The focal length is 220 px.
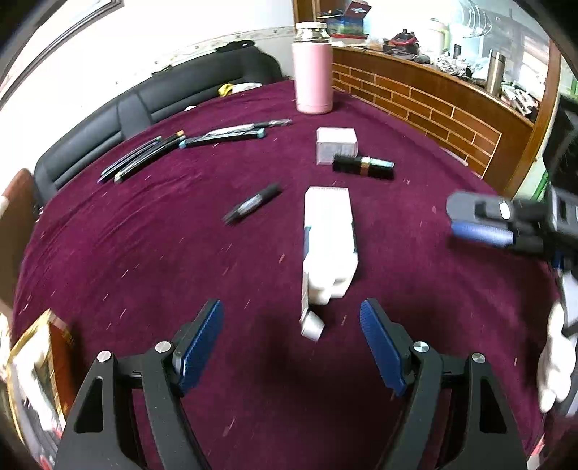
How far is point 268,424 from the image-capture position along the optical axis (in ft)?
0.370

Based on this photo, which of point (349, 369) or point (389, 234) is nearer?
point (349, 369)

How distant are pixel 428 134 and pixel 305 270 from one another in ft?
2.992

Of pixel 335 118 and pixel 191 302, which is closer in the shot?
pixel 191 302

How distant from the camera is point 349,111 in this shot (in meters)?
0.360

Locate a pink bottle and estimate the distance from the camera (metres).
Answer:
(313, 77), 0.302 metres

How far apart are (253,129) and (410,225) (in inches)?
10.60

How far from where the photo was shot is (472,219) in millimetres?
94

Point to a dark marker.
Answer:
(252, 204)

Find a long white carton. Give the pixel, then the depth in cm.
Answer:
[329,238], 15.5 cm

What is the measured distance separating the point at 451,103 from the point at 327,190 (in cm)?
81.4

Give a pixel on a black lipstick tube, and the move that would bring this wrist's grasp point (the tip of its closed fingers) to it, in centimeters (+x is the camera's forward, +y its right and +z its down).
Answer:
[363,167], offset (10.6, 8.5, -12.5)

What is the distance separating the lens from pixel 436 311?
14.7cm

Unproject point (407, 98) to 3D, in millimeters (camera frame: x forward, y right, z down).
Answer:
(677, 489, -608)

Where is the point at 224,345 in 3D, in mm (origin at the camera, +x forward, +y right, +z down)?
(148, -49, 75)

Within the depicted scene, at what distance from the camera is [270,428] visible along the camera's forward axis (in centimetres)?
11.0

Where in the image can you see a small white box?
[336, 144]

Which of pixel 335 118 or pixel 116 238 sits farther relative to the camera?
pixel 335 118

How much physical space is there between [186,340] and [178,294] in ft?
0.382

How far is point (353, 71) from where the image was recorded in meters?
0.835

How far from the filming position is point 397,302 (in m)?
0.156

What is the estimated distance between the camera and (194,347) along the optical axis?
7.3 cm
